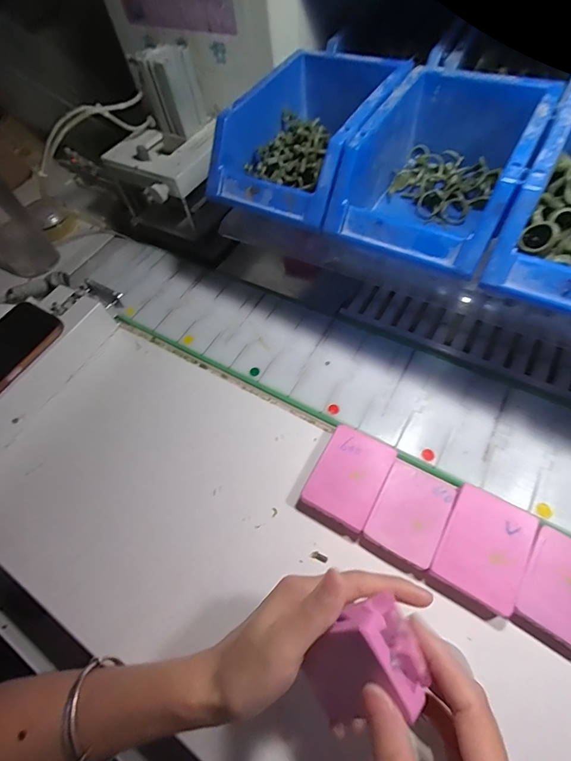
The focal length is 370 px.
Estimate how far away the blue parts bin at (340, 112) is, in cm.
33.5
